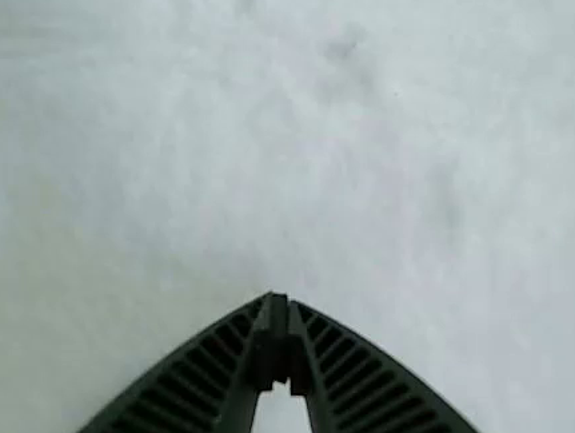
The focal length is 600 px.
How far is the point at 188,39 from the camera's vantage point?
166 millimetres

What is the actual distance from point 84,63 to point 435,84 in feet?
0.312

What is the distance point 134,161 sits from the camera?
163 millimetres

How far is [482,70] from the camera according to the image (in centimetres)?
15.2

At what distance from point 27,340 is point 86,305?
18 millimetres

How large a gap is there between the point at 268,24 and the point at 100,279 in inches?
3.17

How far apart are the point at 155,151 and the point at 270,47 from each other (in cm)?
4.1

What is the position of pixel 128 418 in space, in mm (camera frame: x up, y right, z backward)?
(-31, -24, -93)

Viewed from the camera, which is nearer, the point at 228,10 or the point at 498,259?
the point at 498,259

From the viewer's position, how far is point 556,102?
148mm

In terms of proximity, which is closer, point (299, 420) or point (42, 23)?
point (299, 420)

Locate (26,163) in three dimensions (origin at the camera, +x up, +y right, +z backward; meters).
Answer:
(0.014, -0.070, -0.167)

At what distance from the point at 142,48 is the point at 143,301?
2.69 inches

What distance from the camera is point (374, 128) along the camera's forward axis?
0.154 m

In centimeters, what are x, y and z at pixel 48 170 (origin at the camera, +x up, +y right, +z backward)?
(1.2, -6.4, -16.6)

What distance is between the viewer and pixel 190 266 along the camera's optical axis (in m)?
0.156

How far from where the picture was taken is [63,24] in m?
0.172

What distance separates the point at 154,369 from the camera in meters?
0.105

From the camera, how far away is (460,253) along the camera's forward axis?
0.146 meters
